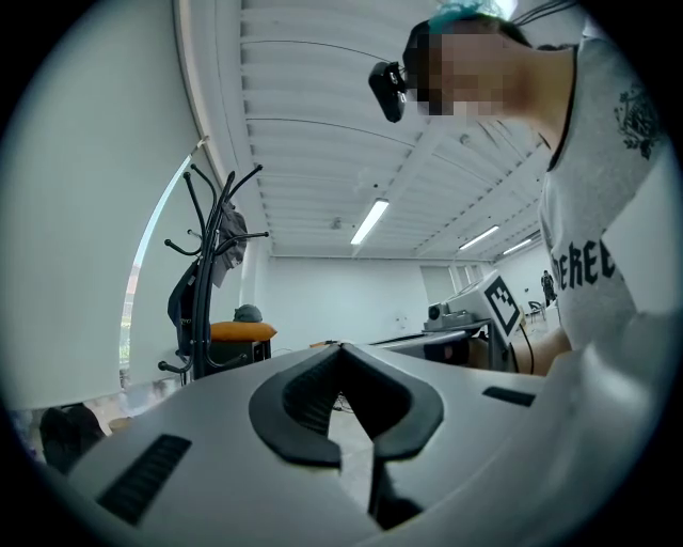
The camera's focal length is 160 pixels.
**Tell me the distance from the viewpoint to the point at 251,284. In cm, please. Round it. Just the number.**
232

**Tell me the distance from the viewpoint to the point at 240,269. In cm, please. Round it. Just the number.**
227

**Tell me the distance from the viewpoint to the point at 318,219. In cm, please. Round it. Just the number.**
282

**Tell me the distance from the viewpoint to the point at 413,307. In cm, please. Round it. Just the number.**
387

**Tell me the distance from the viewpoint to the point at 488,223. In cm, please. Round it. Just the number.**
310

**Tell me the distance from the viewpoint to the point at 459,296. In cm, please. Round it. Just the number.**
15

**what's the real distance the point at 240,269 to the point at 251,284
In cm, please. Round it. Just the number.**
29

